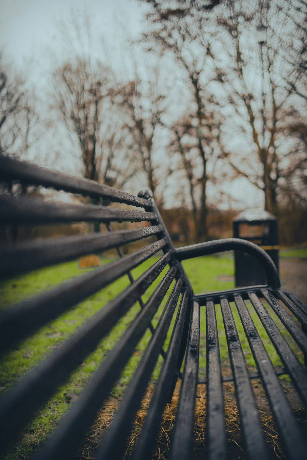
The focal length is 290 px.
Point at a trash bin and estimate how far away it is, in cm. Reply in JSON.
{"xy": [259, 236], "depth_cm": 347.3}
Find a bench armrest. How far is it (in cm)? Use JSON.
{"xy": [230, 247], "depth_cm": 128.6}
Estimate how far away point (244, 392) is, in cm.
72.6
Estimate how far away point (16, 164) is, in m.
0.541
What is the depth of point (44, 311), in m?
0.534
